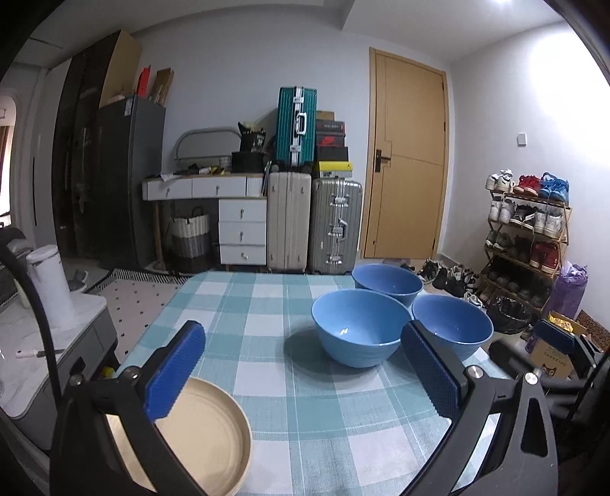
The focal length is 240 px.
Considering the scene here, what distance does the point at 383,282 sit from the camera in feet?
1.87

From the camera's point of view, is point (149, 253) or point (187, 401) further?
point (149, 253)

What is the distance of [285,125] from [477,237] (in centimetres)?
189.6

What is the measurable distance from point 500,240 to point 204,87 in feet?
8.99

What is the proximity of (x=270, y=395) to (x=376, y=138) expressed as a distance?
218.9 cm

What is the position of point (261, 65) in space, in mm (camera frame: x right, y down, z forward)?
(-381, -1722, 1608)

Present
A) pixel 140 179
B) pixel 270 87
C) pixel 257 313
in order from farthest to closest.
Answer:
pixel 270 87 > pixel 140 179 > pixel 257 313

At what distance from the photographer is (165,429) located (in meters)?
0.19

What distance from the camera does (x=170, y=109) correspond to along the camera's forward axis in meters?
1.65

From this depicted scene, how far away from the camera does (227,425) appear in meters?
0.21

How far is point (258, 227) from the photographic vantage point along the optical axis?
1.62 meters

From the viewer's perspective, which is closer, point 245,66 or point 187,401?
point 187,401

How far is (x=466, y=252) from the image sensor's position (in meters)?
1.88

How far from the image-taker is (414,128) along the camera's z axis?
6.219 ft

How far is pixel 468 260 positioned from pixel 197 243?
239.7cm

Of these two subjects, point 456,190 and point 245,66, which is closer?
point 245,66

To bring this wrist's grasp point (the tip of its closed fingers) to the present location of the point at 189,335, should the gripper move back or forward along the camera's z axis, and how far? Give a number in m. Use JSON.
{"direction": "back", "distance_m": 0.039}

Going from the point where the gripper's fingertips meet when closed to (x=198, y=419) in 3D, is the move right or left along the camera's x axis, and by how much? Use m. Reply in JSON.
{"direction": "left", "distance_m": 0.131}

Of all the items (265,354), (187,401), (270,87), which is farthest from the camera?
(270,87)

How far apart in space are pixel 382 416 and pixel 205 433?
9.17 inches

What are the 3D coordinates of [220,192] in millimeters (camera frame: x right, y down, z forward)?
(-568, -418, 1516)

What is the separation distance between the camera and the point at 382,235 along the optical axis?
222.1cm

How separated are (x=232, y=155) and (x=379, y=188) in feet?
4.41

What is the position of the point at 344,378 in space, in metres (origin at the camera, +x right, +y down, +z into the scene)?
(0.066, 0.197, 0.329)

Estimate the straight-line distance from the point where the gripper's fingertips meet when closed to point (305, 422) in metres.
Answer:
0.22

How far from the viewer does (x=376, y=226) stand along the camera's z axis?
86.17 inches

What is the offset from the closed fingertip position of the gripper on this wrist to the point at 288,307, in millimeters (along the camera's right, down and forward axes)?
(-34, 89, 398)
